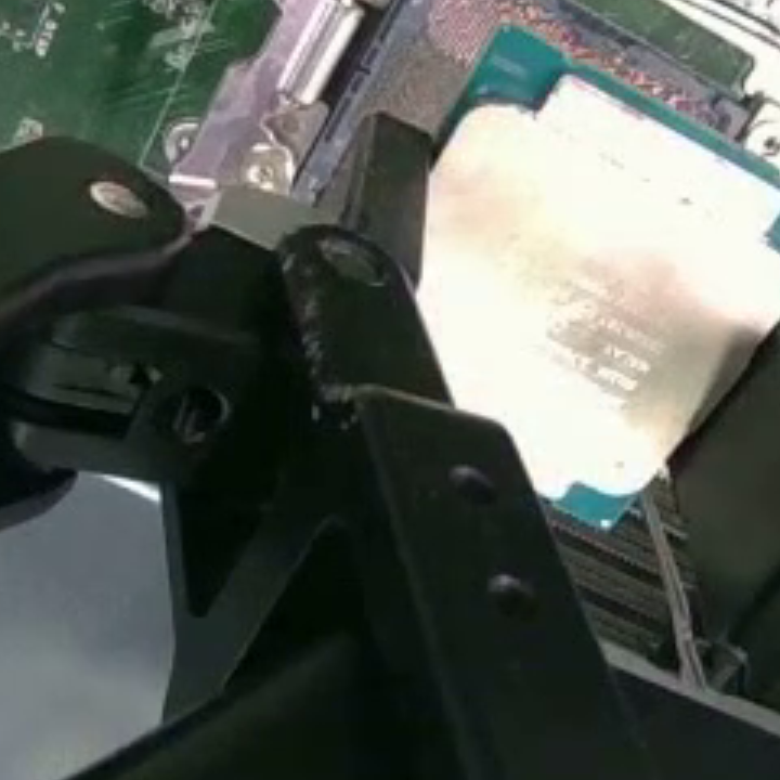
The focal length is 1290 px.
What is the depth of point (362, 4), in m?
0.20
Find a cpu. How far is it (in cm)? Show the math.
Pixel: (602, 316)
Edges: (427, 186), (731, 380)
Size in pixels = √((731 - 427)² + (380 - 186)²) = 361 px
Physical size ≈ 4.2 cm
Depth = focal length · physical size / size in pixels = 1290 · 4.2 / 361 = 15.0 cm
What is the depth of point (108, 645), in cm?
21.3
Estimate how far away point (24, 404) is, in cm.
9.9
